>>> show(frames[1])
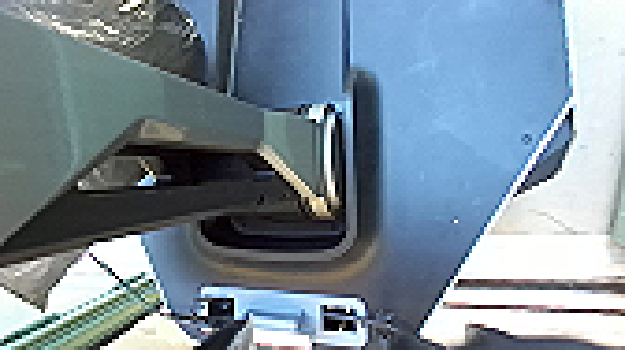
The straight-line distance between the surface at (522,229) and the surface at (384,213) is 14 inches.
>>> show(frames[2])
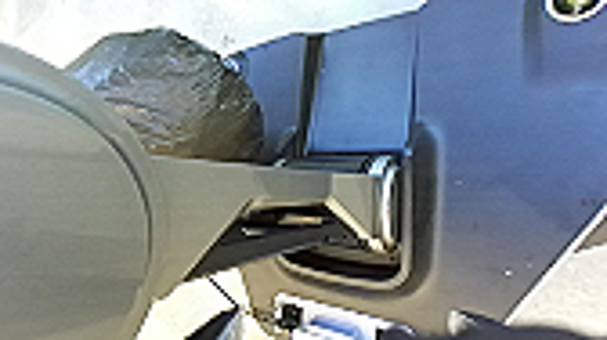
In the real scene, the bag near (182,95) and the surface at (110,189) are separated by 10 inches, point to point.
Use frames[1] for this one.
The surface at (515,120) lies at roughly 14 inches from the camera.
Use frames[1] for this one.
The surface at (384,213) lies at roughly 14 inches from the camera.
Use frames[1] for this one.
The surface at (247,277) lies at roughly 16 inches from the camera.
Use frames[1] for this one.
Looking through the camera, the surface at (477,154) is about 14 inches away.
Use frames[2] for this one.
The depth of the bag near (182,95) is 14 inches.
